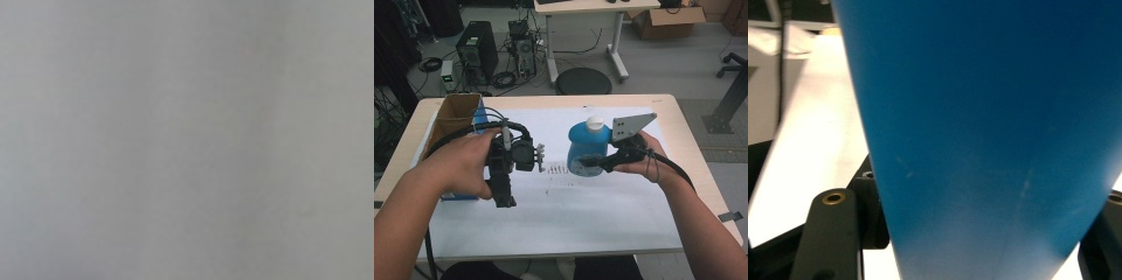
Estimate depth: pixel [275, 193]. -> ~28.6 cm
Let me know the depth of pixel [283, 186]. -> ~28.5 cm
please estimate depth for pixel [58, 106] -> ~28.7 cm
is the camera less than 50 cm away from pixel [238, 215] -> Yes
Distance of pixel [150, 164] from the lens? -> ~28.9 cm
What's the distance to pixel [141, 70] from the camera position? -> ~27.9 cm
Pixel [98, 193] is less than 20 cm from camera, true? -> No
